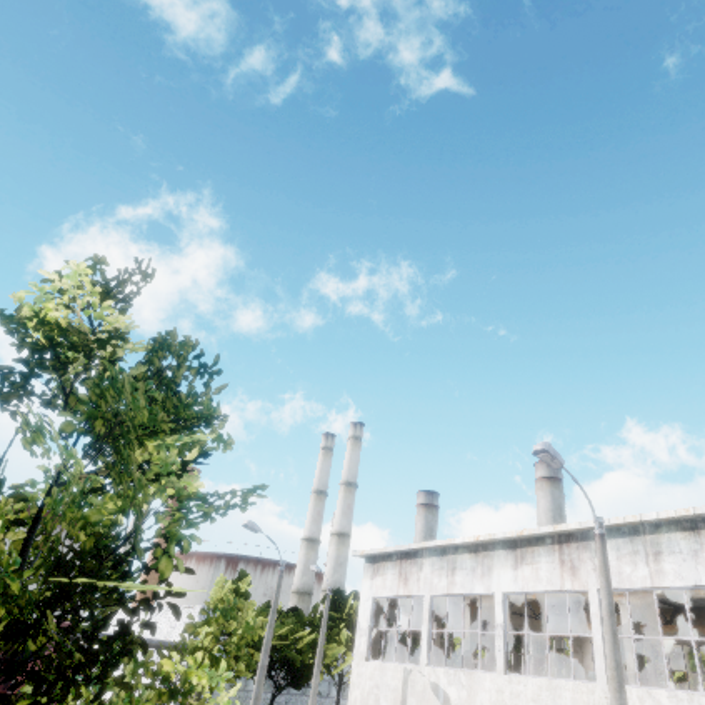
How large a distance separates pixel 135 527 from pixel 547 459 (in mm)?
11007

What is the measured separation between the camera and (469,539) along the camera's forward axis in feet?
74.4

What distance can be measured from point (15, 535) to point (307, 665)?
4085cm

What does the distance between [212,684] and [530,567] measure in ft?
54.5

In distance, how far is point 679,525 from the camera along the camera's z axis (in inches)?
642

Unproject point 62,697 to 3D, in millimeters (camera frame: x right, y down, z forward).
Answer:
(-2128, 2566, 4417)

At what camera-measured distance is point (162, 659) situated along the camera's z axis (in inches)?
274

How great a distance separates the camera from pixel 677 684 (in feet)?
122

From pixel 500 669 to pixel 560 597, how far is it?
403 centimetres

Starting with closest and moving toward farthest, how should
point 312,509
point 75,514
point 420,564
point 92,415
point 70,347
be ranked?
point 75,514, point 70,347, point 92,415, point 420,564, point 312,509

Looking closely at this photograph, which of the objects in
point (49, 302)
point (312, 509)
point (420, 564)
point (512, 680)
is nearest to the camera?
point (49, 302)

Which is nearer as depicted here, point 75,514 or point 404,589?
point 75,514

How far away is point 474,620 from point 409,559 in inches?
158

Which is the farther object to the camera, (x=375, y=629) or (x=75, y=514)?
(x=375, y=629)

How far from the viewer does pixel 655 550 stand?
16656 mm

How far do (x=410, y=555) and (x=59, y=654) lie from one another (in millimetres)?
23018

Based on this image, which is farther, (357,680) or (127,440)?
(357,680)

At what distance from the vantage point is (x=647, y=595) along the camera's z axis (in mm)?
19100

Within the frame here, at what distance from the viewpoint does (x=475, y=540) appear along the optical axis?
22364 mm

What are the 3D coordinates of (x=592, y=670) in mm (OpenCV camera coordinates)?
(15636, 20355, 34607)

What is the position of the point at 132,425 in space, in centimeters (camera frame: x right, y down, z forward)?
(-213, 71, 556)

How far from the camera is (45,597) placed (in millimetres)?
4928

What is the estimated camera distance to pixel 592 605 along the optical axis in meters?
17.8
